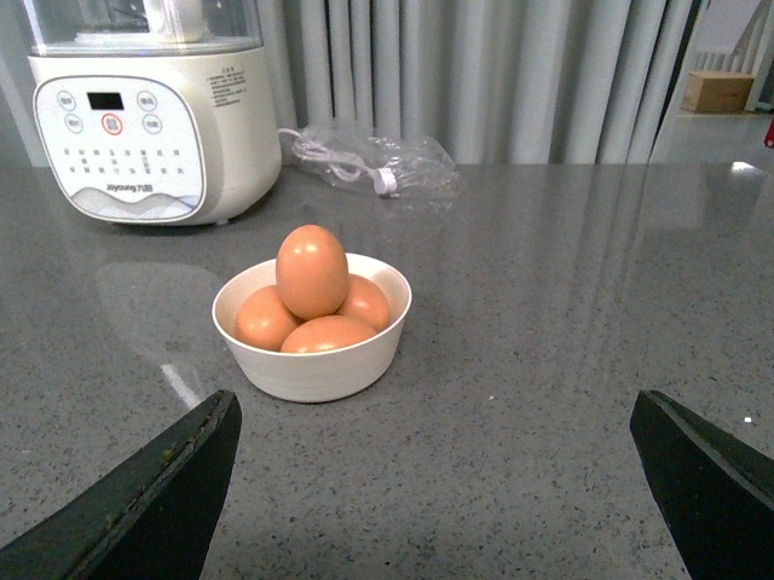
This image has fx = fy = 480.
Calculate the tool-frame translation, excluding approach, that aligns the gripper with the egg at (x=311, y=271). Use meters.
0.051 metres left, then 0.053 metres down

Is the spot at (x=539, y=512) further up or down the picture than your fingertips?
down

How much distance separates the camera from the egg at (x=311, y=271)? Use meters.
0.268 metres

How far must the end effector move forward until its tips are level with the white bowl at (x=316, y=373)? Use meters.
0.121 metres

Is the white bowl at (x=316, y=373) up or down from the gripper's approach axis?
down

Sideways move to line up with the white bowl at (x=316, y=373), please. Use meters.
0.046 metres left

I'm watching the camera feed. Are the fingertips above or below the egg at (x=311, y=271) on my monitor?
below

